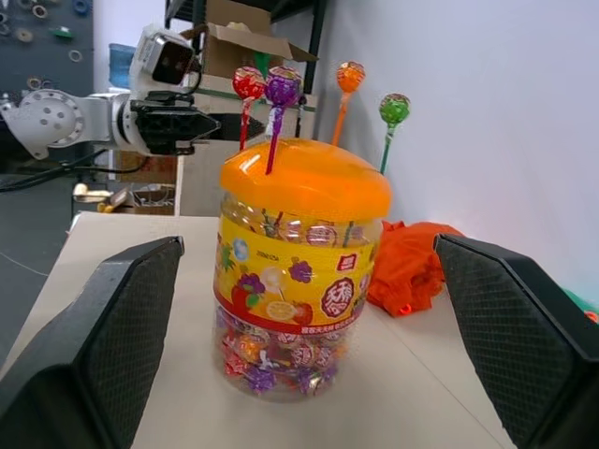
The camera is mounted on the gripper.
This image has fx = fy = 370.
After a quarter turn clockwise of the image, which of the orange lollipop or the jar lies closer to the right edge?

the orange lollipop

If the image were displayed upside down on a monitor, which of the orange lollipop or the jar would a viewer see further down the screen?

the orange lollipop

